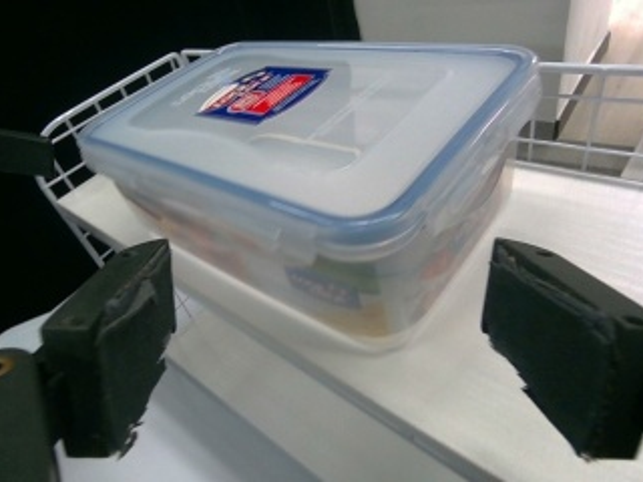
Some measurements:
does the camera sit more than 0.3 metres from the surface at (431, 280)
no
